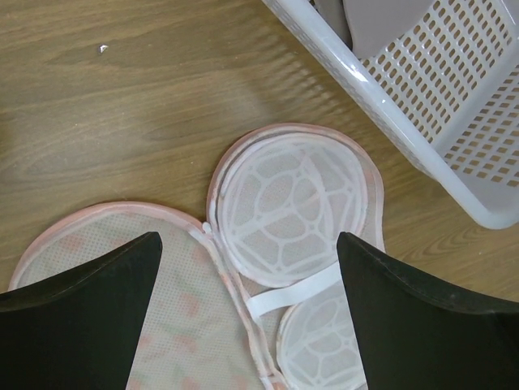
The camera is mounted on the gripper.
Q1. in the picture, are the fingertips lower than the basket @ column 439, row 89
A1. Yes.

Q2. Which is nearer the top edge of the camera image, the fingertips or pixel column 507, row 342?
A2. The fingertips are closer to the top edge than pixel column 507, row 342.

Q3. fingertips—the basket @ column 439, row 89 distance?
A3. The fingertips are 30.6 centimetres from the basket @ column 439, row 89.

